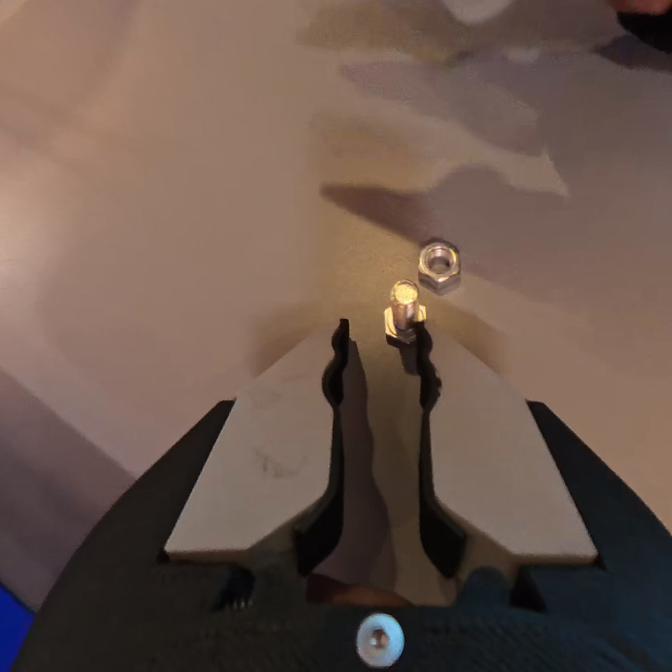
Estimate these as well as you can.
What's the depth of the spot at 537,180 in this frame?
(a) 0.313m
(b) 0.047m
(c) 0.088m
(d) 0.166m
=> (d)
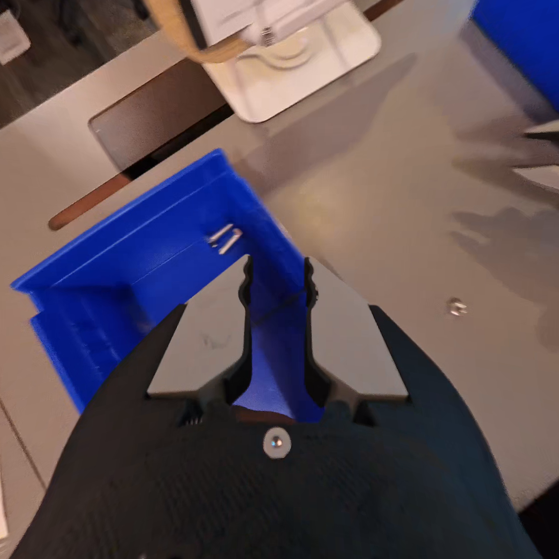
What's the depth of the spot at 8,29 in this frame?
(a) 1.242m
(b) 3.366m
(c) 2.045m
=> (a)
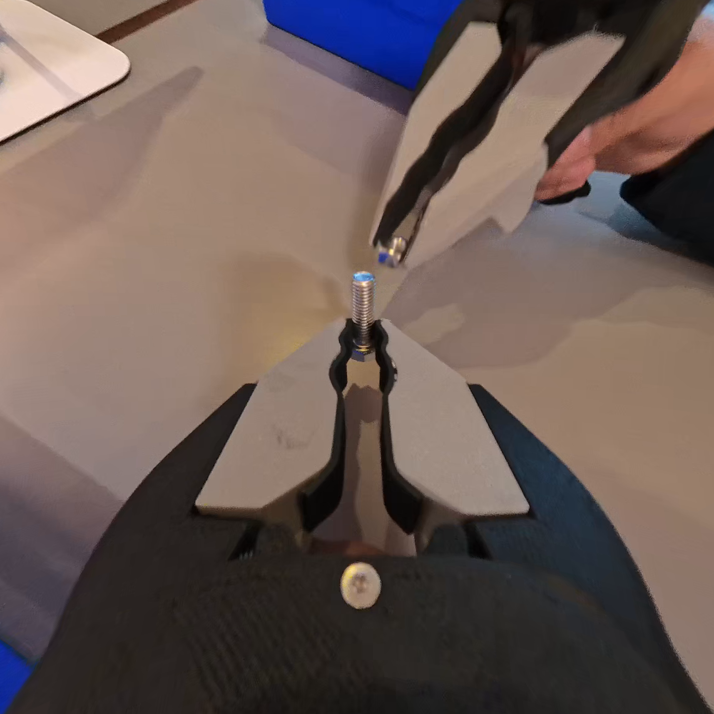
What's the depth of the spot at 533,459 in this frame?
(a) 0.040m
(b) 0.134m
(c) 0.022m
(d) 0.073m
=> (d)
